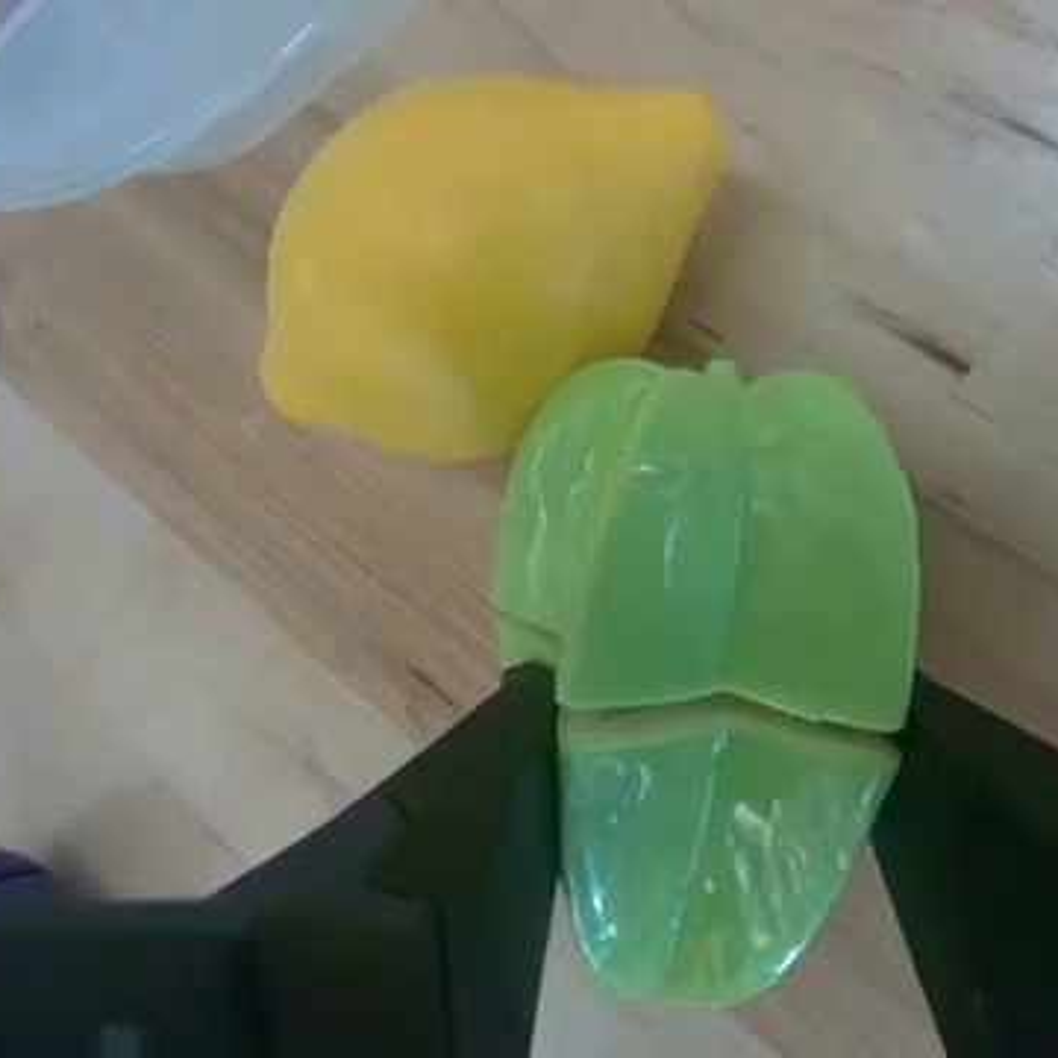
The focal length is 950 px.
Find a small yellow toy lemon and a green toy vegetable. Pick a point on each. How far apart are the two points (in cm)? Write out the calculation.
Small yellow toy lemon: pixel (495, 204), depth ≈ 10.0 cm
Green toy vegetable: pixel (706, 589), depth ≈ 8.7 cm
Offset across the image ≈ 4.5 cm
Depth offset = 10.0 − 8.7 = 1.3 cm
Straight-line distance = √(offset across the image² + depth offset²) = √(4.5² + 1.3²) = 4.7 cm
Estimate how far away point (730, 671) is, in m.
0.088
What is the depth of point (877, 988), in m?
0.132
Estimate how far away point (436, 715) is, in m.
0.154
